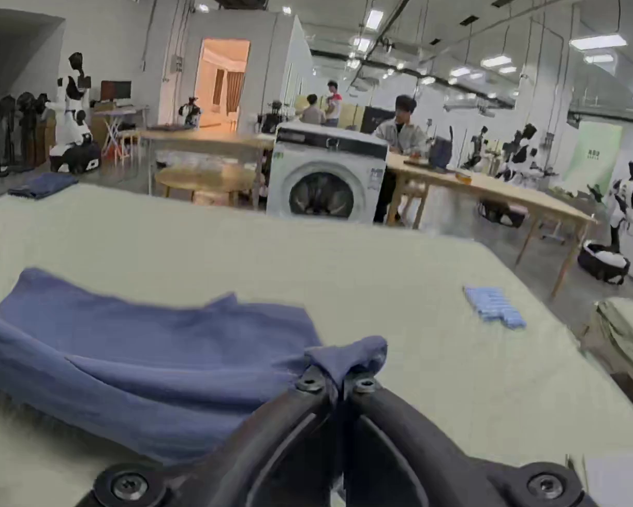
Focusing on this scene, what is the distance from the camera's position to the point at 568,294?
6.889ft

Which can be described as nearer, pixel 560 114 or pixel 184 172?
pixel 184 172

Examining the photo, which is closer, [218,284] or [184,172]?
[218,284]

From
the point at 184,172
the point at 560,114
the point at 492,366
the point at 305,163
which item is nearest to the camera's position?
the point at 492,366

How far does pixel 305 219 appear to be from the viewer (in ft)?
3.422

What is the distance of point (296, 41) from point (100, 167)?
5.079m

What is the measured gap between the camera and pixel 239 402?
320 mm

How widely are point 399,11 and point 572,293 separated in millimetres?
6436

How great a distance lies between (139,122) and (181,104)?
1205 mm

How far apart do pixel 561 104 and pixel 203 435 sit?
773.0 centimetres

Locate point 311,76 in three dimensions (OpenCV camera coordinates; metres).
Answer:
(-0.206, -5.212, 7.708)

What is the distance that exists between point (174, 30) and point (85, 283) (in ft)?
21.413

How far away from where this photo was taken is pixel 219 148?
1541 millimetres

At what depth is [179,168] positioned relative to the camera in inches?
78.13

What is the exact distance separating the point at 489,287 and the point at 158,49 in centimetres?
676.0

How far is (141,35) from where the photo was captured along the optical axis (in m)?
4.270

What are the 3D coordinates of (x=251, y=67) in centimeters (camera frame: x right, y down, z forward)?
(-144.9, -395.1, 539.1)

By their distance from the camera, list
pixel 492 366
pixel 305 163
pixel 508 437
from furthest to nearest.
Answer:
pixel 305 163 → pixel 492 366 → pixel 508 437

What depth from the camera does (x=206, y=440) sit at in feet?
0.914

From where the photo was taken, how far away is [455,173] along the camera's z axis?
1604mm

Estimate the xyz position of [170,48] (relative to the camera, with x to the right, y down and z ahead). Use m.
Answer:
(-3.088, -4.100, 4.592)

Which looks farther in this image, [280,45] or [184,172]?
[280,45]

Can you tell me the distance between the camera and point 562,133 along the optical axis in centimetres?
463.8
